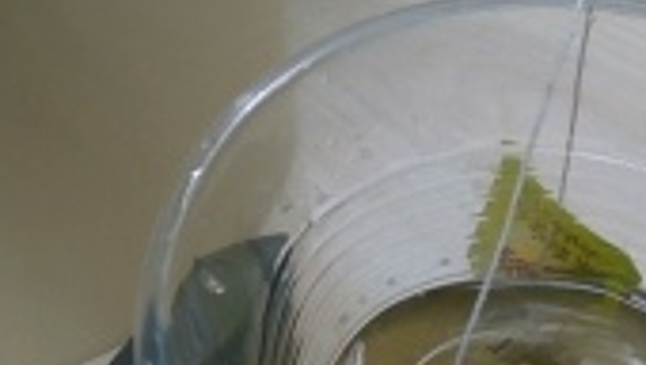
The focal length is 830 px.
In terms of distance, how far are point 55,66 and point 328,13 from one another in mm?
121

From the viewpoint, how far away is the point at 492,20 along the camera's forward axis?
0.358 feet

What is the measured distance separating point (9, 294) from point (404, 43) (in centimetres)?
8.8

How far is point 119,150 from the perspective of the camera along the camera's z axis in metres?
0.145

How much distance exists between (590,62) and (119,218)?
0.089 metres

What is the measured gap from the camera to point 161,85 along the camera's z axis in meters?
0.145

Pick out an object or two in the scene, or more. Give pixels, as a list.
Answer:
- clear plastic cup [564, 351]

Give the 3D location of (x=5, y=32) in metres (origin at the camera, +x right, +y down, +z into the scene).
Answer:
(-0.041, -0.020, 0.119)

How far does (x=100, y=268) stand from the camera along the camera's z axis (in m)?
0.160

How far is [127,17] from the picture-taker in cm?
13.2

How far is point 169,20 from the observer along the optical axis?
0.140m

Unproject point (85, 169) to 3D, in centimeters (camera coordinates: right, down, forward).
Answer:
(-3.8, -0.2, 14.4)

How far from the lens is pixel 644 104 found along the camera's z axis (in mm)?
106

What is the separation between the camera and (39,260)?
5.98 inches
